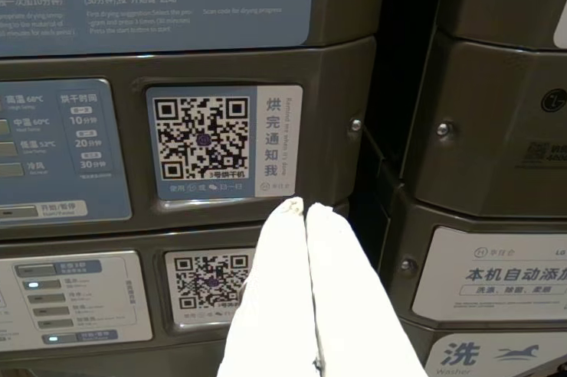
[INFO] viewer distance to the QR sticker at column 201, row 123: 33 cm
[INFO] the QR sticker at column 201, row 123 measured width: 6 cm
